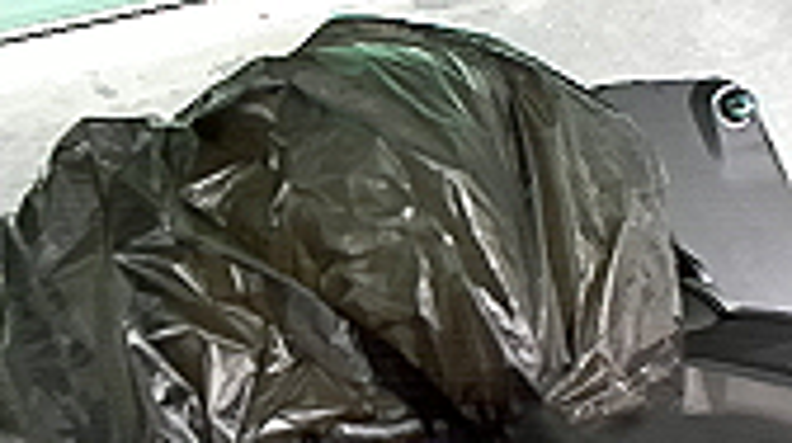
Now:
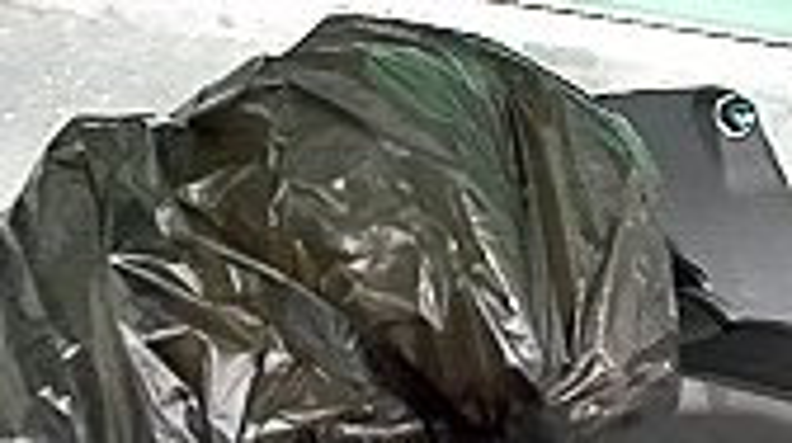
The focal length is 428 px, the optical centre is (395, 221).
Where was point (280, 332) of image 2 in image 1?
moved
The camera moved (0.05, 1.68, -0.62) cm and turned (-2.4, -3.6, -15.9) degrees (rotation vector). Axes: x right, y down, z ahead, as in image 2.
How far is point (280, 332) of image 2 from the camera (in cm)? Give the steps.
In image 1: it moved, so can't triangulate
Depth by eye ≈ 12.7 cm
